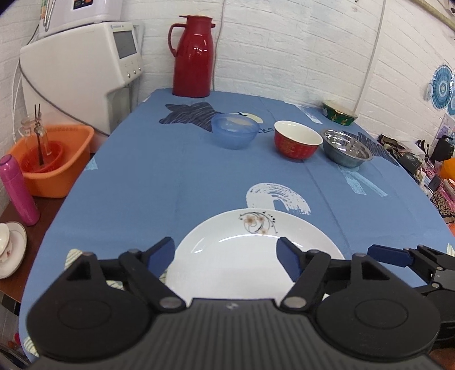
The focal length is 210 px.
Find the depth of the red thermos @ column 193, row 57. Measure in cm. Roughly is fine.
58
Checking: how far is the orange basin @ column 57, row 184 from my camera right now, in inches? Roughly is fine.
16
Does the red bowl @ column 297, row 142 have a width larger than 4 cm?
Yes
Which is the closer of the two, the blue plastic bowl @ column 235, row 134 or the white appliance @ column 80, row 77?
blue plastic bowl
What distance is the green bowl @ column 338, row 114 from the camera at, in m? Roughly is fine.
0.70
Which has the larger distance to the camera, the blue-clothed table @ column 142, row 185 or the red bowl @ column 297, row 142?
red bowl
